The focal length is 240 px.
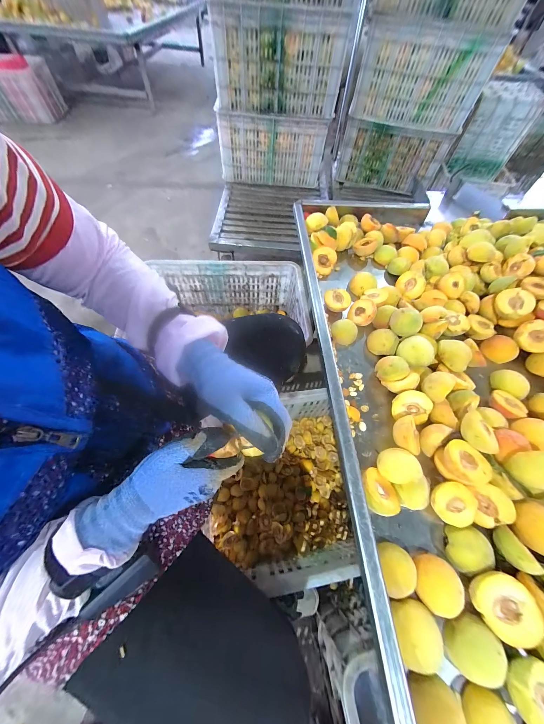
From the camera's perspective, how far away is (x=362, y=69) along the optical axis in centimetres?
100.1

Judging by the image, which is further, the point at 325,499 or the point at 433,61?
the point at 433,61

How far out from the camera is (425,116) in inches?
41.11

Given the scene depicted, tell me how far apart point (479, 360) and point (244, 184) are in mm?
1326

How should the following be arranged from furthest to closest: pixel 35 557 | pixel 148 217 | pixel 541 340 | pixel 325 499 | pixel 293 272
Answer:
pixel 148 217 > pixel 293 272 > pixel 325 499 > pixel 541 340 > pixel 35 557

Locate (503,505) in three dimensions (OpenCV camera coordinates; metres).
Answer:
(0.315, 0.196, 0.323)

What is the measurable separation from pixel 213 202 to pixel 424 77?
3.505 feet

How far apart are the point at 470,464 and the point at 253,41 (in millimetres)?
1313

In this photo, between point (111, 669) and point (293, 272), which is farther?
point (293, 272)

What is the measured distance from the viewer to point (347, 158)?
1233 mm

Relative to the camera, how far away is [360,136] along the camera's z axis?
3.844ft

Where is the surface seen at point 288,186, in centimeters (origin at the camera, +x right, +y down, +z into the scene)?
(8.6, -92.8, 125.3)

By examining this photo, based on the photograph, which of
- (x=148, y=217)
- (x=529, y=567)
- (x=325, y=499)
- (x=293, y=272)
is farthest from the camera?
(x=148, y=217)

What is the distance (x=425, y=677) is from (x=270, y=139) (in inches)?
62.49

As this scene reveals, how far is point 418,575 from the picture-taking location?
1.001 ft

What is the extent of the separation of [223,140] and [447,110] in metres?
0.97

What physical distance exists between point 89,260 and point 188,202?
1.52 m

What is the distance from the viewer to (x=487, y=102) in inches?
41.87

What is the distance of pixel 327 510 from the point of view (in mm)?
609

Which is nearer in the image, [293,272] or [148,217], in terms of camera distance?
[293,272]

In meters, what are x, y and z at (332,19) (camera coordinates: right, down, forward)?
(0.191, -1.087, 0.752)

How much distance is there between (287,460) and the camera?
2.087 ft

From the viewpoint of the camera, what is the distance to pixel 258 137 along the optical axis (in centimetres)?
104.9
